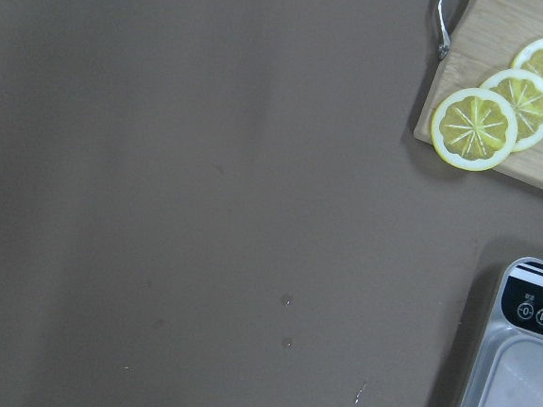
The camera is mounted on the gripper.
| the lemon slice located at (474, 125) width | 59 mm. |
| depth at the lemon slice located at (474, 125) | 311 mm. |
